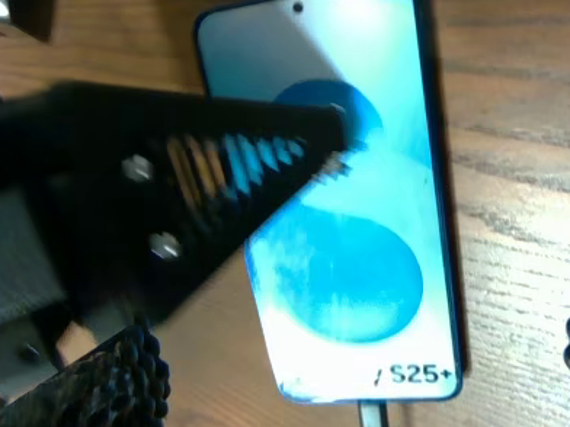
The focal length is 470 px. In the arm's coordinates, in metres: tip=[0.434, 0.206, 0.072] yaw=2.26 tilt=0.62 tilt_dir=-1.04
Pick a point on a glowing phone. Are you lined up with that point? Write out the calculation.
Glowing phone: at (351, 257)
Going straight down, the gripper lands at: (491, 217)
Offset right in the image ≈ -0.047 m
Offset up in the image ≈ -0.024 m
Image right, in the arm's axes = (cos(yaw), sin(yaw)) = (cos(2.26), sin(2.26)) = (-0.636, 0.772)
Image up, in the arm's axes = (-sin(yaw), cos(yaw)) = (-0.772, -0.636)
Move = offset right * image right + offset up * image up = -0.047 * (-0.636, 0.772) + (-0.024) * (-0.772, -0.636) = (0.048, -0.021) m
New position = tip + move = (0.434, 0.206) + (0.048, -0.021) = (0.482, 0.185) m
Distance to move = sqrt(0.048^2 + (-0.021)^2) = 0.052 m
Lined up (within 0.02 m)? 0.052 >= 0.02, so no
